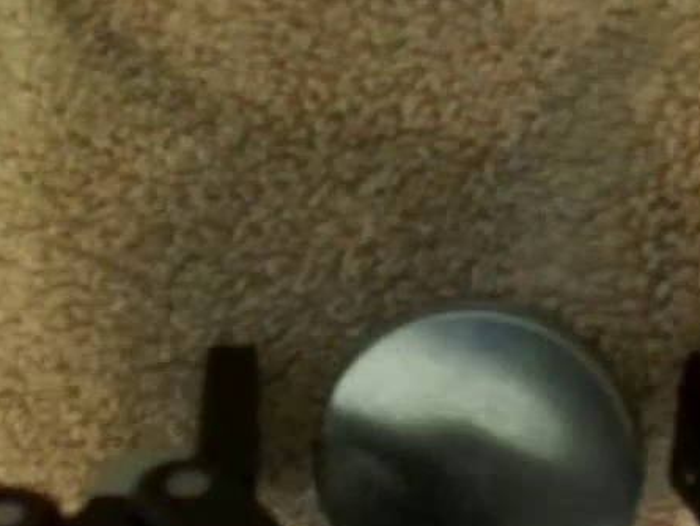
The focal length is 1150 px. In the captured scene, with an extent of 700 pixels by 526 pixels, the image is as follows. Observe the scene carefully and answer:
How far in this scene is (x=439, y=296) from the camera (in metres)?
0.164

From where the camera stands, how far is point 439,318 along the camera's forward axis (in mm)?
155

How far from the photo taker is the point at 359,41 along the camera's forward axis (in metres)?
0.164

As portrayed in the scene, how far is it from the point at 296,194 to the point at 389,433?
0.120 ft

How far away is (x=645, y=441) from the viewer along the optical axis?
6.51 inches

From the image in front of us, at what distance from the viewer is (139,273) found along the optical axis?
0.163 metres

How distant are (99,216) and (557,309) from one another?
6.6cm

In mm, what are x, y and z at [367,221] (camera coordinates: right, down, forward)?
(2, -6, 164)

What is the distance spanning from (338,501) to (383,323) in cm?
2.6

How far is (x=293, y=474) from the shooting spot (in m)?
0.163

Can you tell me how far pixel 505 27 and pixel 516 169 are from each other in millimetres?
20

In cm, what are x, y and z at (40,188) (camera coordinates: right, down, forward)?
(-4.4, -1.1, 16.2)

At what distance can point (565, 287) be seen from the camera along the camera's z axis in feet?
0.543

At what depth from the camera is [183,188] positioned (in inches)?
6.42

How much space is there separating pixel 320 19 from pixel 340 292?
3.9cm

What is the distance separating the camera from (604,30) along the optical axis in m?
0.166

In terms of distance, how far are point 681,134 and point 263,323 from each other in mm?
64

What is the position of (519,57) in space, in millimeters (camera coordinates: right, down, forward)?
(23, -29, 165)
